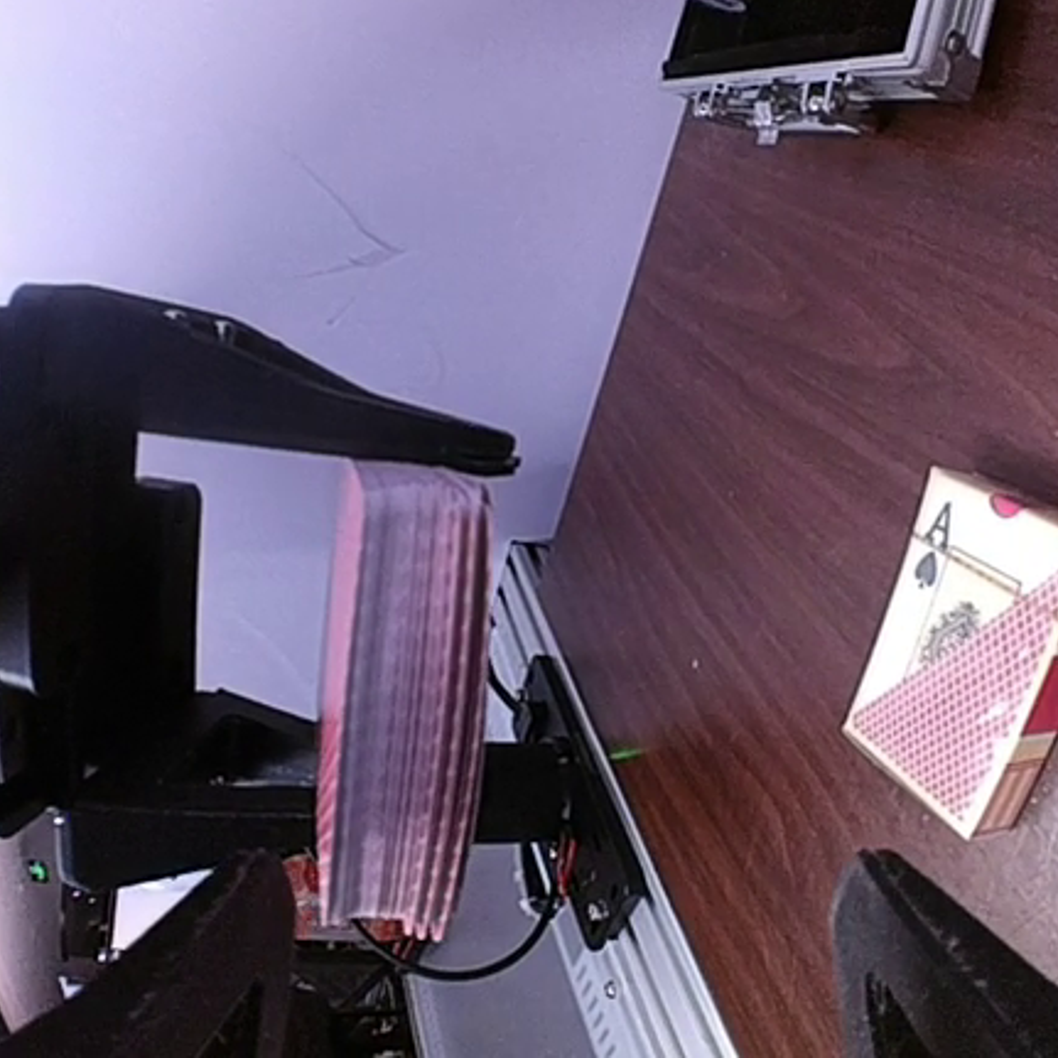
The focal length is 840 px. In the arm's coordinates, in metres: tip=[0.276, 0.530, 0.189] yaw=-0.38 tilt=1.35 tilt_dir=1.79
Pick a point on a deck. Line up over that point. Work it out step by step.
Deck: at (406, 713)
Spot straight below the gripper: (563, 909)
Error right in the picture ≈ -0.001 m
Error up in the picture ≈ 0.024 m
Picture right, in the arm's axes = (cos(yaw), sin(yaw)) = (cos(-0.38), sin(-0.38)) = (0.929, -0.371)
Picture up, in the arm's axes = (-sin(yaw), cos(yaw)) = (0.371, 0.929)
Move = error right × picture right + error up × picture up = -0.001 × (0.929, -0.371) + 0.024 × (0.371, 0.929) = (0.008, 0.023) m
Target = tip + move = (0.276, 0.530) + (0.008, 0.023) = (0.284, 0.553) m
Distance to move = √(0.008² + 0.023²) = 0.024 m
Already lined up (within 0.02 m)? 0.024 ≥ 0.02, so no
